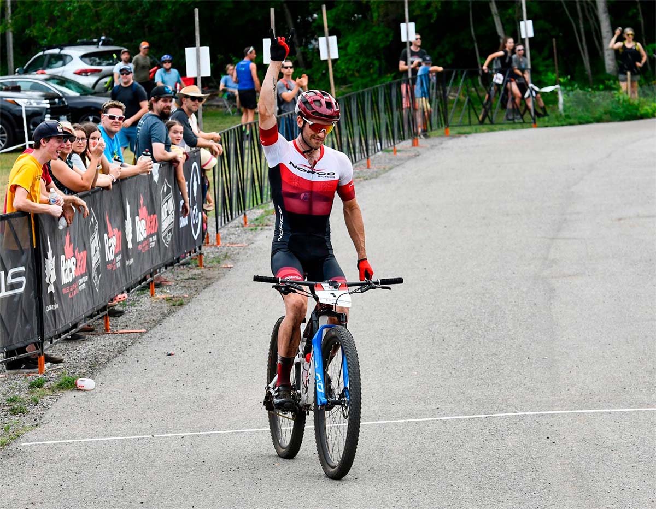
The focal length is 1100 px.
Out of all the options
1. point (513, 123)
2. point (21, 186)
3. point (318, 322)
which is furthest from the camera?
point (513, 123)

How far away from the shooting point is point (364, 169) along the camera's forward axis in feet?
70.0

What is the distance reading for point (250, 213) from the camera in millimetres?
17172

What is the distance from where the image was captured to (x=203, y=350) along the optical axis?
9.78 m

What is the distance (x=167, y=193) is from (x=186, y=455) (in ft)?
19.4

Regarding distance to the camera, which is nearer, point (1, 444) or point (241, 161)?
point (1, 444)

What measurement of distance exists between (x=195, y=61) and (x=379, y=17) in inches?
850

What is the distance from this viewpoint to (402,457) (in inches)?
265

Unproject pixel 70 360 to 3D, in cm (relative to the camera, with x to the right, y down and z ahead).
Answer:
(-224, 92, 955)

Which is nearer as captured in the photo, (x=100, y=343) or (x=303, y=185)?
(x=303, y=185)

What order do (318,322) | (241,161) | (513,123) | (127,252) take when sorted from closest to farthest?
(318,322), (127,252), (241,161), (513,123)

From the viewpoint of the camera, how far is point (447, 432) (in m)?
7.23

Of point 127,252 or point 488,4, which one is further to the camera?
point 488,4

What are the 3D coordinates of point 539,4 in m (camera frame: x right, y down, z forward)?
(7.44, -8.83, 38.72)

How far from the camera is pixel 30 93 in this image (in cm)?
2534

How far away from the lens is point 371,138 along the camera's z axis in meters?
22.5

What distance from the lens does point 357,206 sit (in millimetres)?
7168

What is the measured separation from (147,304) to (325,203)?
527 cm

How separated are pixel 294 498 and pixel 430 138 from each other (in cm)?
2012

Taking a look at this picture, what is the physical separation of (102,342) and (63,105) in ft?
52.4

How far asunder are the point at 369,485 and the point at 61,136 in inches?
173

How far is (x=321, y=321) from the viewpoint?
6520 mm

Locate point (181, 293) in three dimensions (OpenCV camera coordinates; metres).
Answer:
(-1.63, 0.43, 12.27)
